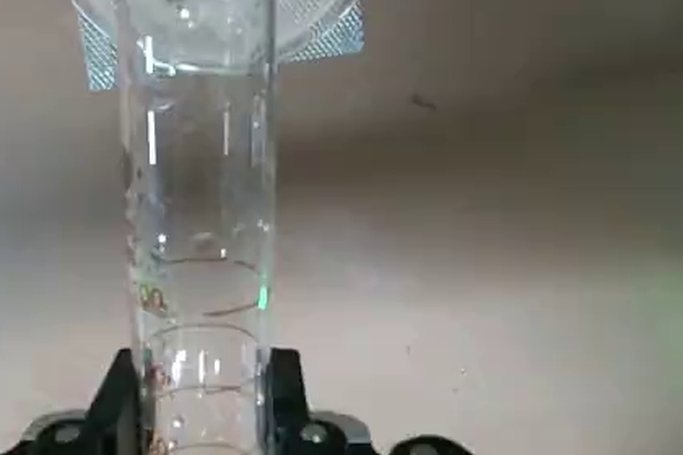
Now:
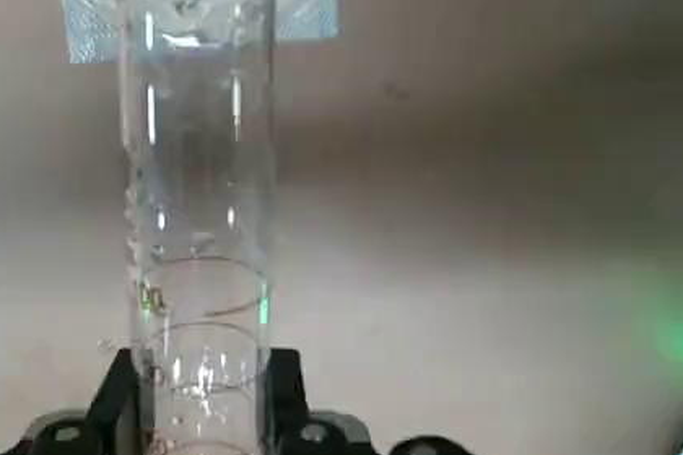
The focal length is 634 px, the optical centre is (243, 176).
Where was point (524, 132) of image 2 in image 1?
[560, 139]
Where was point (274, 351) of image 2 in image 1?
on the gripper
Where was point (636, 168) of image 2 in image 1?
[681, 171]
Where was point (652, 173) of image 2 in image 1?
out of view
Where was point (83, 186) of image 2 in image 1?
[108, 212]
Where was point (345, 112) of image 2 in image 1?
[372, 127]
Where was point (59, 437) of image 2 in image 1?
on the gripper
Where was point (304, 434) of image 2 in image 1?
on the gripper
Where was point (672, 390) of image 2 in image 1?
out of view
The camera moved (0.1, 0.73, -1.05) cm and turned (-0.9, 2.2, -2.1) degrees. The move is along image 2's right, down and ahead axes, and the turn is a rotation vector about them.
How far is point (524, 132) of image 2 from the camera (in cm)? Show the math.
Match in image 1: (560, 139)
Lens distortion: small
Corrected for the turn = (560, 139) rotated by (0.9, -2.2, 2.1) degrees = (532, 141)
Parallax in y = 141 - 132 = 9 px, too small to triangulate
Depth by eye: about 46.1 cm
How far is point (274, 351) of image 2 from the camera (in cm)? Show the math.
Match in image 1: it moves with the camera, so can't triangulate
Depth by eye: about 15.0 cm
